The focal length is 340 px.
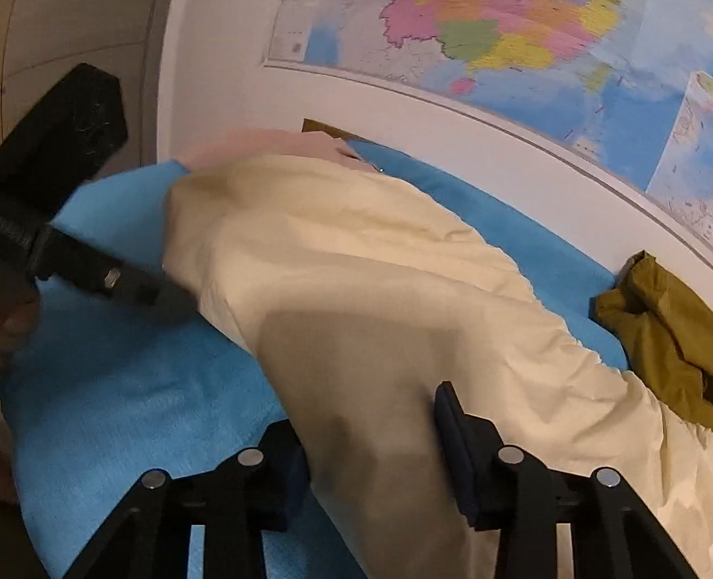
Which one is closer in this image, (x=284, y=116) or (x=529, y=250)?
(x=529, y=250)

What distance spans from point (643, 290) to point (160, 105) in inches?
61.05

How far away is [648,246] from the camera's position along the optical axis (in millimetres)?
313

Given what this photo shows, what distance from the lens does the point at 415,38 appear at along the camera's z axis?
16.13 inches

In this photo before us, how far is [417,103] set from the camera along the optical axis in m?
0.465

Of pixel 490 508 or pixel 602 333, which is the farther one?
pixel 602 333

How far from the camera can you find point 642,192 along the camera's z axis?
0.295m

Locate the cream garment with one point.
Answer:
(376, 284)

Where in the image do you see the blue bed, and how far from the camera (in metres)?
(119, 394), 0.174 metres

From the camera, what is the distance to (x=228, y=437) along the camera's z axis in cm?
17.8

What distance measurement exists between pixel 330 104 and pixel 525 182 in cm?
38.9

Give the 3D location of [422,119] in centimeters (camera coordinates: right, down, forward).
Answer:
(9.9, -26.9, 47.4)

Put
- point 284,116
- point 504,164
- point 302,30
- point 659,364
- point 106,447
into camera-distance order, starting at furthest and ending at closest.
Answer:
point 284,116, point 302,30, point 504,164, point 659,364, point 106,447

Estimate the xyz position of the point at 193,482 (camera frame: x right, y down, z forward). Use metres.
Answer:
(-0.040, 0.045, 0.064)

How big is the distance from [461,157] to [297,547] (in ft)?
1.642

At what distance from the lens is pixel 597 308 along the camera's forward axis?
35.1 centimetres

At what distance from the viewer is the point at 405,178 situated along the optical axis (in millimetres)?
511

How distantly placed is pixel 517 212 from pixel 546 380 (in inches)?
12.27

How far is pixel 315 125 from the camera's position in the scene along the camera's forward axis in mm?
625
